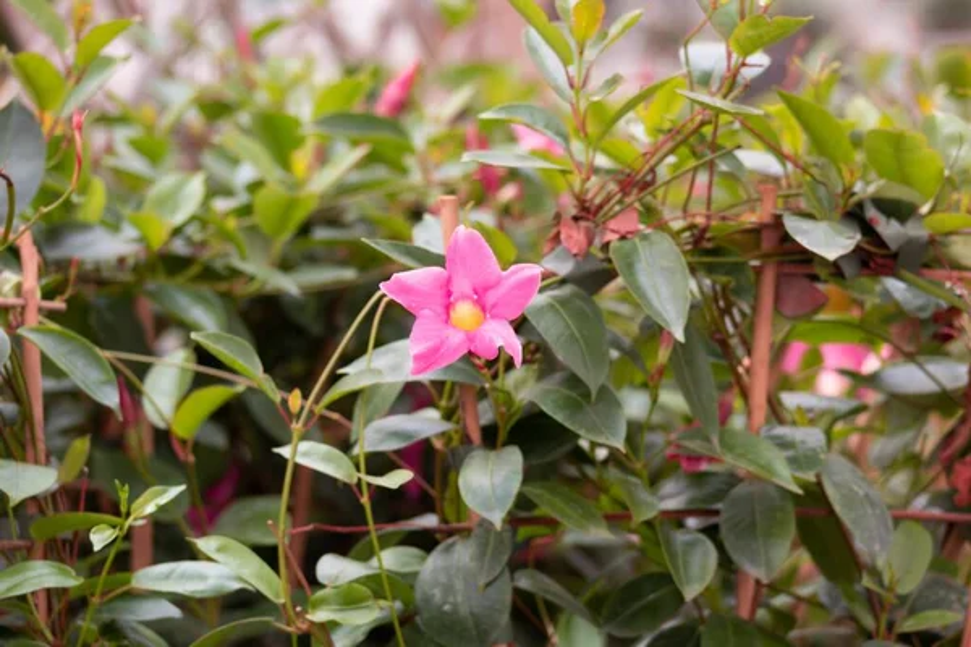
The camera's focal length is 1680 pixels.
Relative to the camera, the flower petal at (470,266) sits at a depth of 682 mm.
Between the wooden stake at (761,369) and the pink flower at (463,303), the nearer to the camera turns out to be the pink flower.
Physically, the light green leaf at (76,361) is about 52 mm in length.
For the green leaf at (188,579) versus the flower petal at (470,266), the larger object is the green leaf.
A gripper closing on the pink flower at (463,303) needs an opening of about 60 mm.
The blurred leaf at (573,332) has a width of 27 mm.
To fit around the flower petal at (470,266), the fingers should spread 21 mm.
